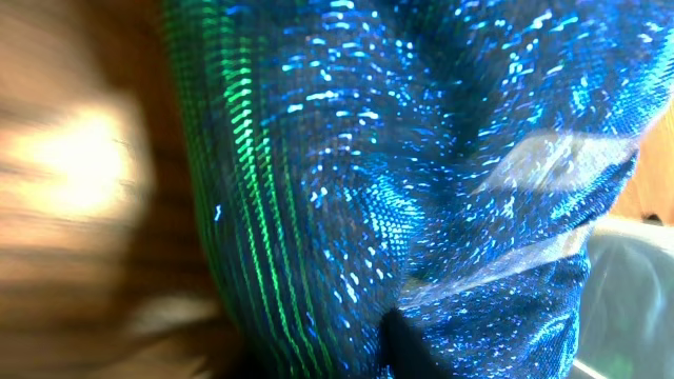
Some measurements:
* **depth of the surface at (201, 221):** 7 cm
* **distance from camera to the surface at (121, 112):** 6 cm
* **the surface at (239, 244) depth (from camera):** 7 cm
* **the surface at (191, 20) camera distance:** 6 cm
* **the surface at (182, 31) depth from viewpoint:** 6 cm
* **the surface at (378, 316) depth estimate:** 8 cm
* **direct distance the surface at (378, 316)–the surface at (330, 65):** 6 cm
